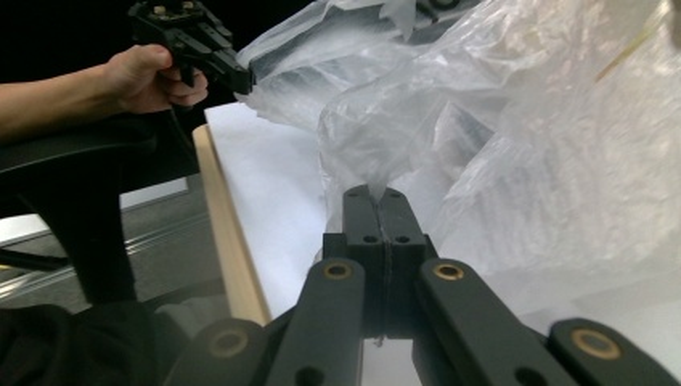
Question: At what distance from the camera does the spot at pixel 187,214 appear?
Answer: 148.3 cm

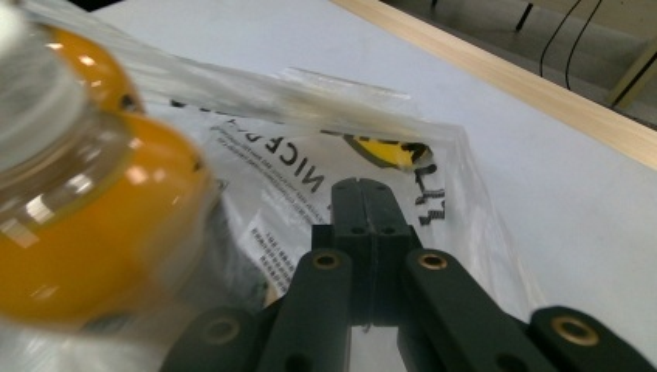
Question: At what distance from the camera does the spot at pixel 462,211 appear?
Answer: 21.5 cm

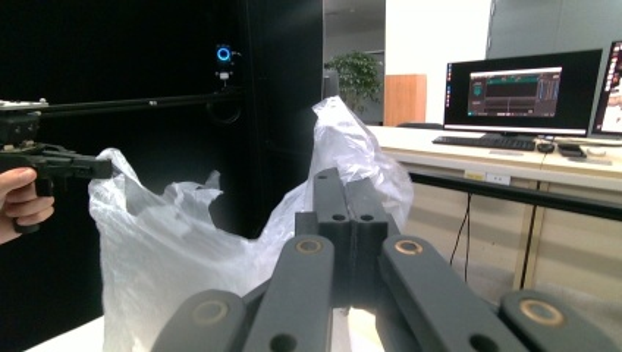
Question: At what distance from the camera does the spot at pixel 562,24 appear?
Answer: 366.9 cm

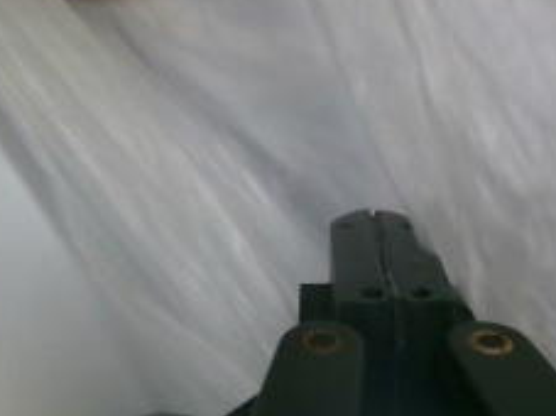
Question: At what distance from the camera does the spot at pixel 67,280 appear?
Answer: 12.8 cm

